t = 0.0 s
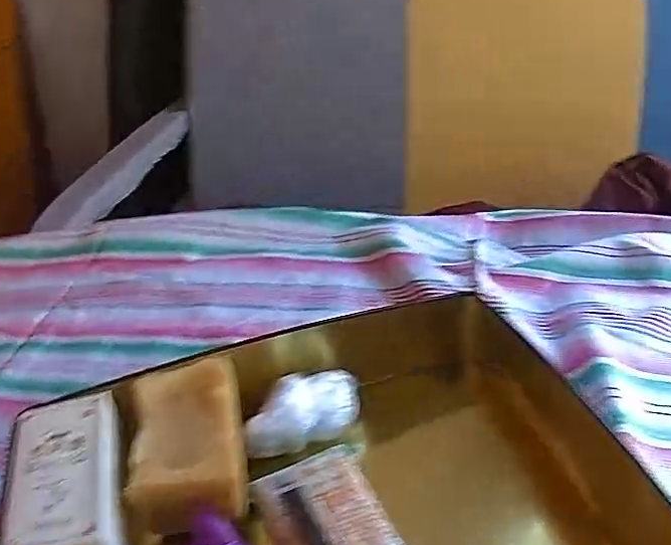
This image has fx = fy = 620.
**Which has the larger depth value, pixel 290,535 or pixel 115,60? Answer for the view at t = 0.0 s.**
pixel 115,60

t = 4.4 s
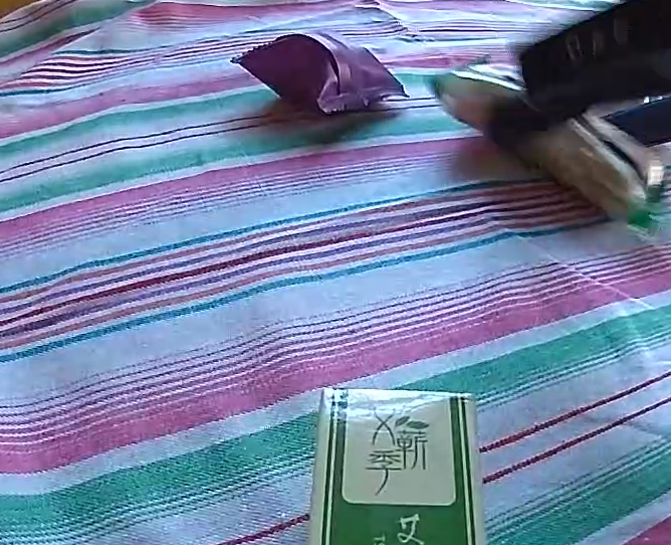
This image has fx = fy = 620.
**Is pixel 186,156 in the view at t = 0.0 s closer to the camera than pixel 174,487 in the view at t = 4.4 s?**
No

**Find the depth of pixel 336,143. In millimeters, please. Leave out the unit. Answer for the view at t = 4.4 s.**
251

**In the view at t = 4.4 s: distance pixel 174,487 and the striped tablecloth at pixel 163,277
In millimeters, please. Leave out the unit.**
73

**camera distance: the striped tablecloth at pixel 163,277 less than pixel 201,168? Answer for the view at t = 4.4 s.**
Yes

